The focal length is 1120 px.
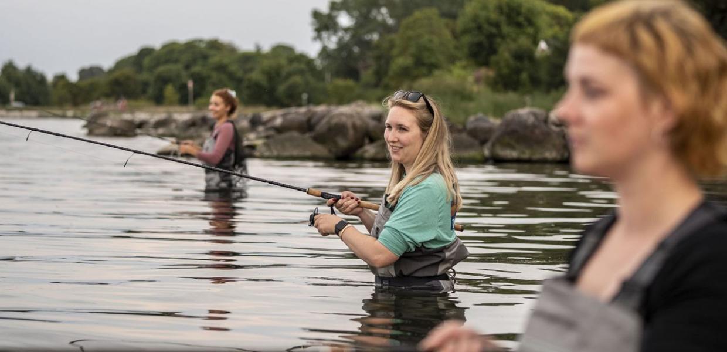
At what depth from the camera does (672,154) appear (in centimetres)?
209

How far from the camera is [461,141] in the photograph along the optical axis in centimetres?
3869

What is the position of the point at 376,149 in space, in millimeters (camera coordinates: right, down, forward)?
(446, -903, 38000)

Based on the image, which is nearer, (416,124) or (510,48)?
(416,124)

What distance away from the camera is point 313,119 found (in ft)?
163

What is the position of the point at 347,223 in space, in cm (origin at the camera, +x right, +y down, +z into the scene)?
(-9, 27, 639)

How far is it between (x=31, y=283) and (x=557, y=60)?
2210 inches

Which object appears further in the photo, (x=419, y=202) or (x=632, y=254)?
(x=419, y=202)

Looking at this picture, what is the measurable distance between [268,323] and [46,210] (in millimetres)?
9398

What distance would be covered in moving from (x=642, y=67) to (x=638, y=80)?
0.10ft

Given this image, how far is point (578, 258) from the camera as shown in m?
2.37

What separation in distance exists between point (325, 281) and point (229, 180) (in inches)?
317

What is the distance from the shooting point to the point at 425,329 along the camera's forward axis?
6.83 m

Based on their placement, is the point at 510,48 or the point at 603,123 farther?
the point at 510,48

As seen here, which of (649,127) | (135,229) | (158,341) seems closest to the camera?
(649,127)

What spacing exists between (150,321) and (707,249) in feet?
17.5

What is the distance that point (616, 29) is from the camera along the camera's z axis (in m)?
2.05

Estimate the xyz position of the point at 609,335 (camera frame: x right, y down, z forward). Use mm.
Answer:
(467, 303, 2131)

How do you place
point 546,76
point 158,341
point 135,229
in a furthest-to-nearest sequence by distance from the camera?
point 546,76, point 135,229, point 158,341

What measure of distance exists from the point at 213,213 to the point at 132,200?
10.6 feet

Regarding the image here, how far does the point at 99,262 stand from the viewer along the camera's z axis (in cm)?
994

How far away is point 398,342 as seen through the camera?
6.40 m

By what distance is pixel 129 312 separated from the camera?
7270 millimetres
